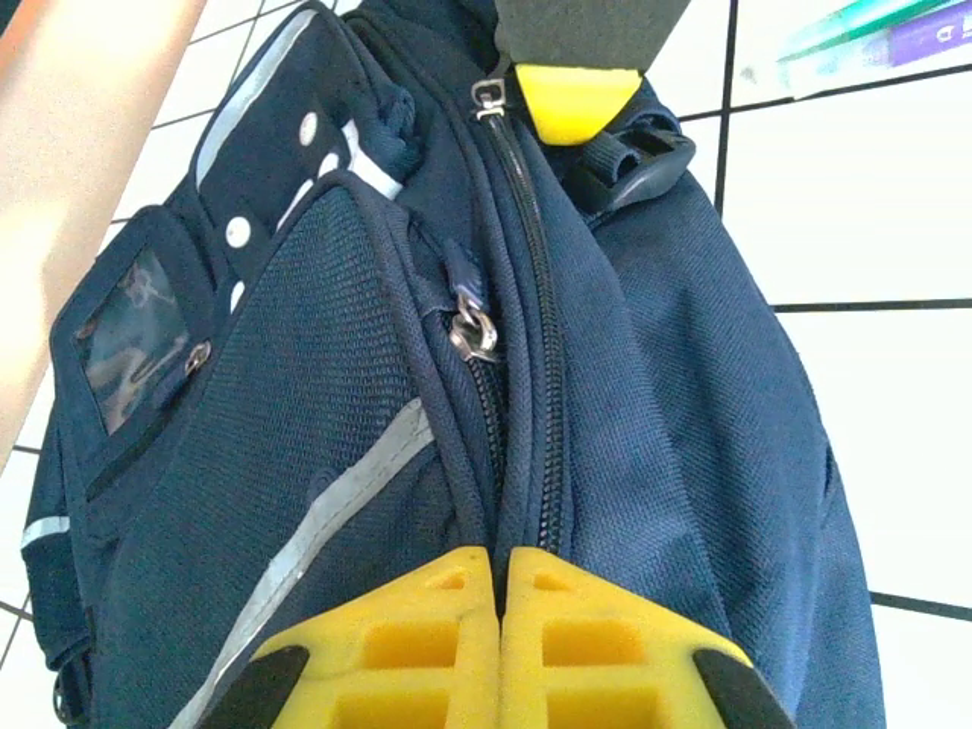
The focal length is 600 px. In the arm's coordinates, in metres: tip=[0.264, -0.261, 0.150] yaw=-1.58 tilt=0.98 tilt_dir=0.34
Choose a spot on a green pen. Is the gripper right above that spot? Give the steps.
Green pen: at (825, 29)
Going straight down, the gripper lands at: (676, 620)
Error right in the image ≈ 0.098 m
Error up in the image ≈ 0.236 m
Image right, in the arm's axes = (cos(yaw), sin(yaw)) = (cos(-1.58), sin(-1.58)) = (-0.009, -1.000)
Image up, in the arm's axes = (-sin(yaw), cos(yaw)) = (1.000, -0.009)
Move = error right * image right + error up * image up = 0.098 * (-0.009, -1.000) + 0.236 * (1.000, -0.009) = (0.235, -0.100) m
New position = tip + move = (0.264, -0.261) + (0.235, -0.100) = (0.499, -0.361) m
Distance to move = sqrt(0.235^2 + (-0.100)^2) = 0.255 m
Lined up (within 0.02 m)? 0.255 >= 0.02, so no
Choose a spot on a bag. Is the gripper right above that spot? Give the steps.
Bag: at (369, 356)
Going straight down, the gripper lands at: (676, 620)
Error right in the image ≈ -0.039 m
Error up in the image ≈ 0.055 m
Image right, in the arm's axes = (cos(yaw), sin(yaw)) = (cos(-1.58), sin(-1.58)) = (-0.009, -1.000)
Image up, in the arm's axes = (-sin(yaw), cos(yaw)) = (1.000, -0.009)
Move = error right * image right + error up * image up = -0.039 * (-0.009, -1.000) + 0.055 * (1.000, -0.009) = (0.055, 0.039) m
New position = tip + move = (0.264, -0.261) + (0.055, 0.039) = (0.319, -0.222) m
Distance to move = sqrt(0.055^2 + 0.039^2) = 0.067 m
Lined up (within 0.02 m)? 0.067 >= 0.02, so no
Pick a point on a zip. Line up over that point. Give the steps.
Zip: at (488, 91)
Going straight down, the gripper lands at: (676, 620)
Error right in the image ≈ -0.013 m
Error up in the image ≈ 0.144 m
Image right, in the arm's axes = (cos(yaw), sin(yaw)) = (cos(-1.58), sin(-1.58)) = (-0.009, -1.000)
Image up, in the arm's axes = (-sin(yaw), cos(yaw)) = (1.000, -0.009)
Move = error right * image right + error up * image up = -0.013 * (-0.009, -1.000) + 0.144 * (1.000, -0.009) = (0.144, 0.012) m
New position = tip + move = (0.264, -0.261) + (0.144, 0.012) = (0.408, -0.249) m
Distance to move = sqrt(0.144^2 + 0.012^2) = 0.144 m
Lined up already (within 0.02 m)? 0.144 >= 0.02, so no
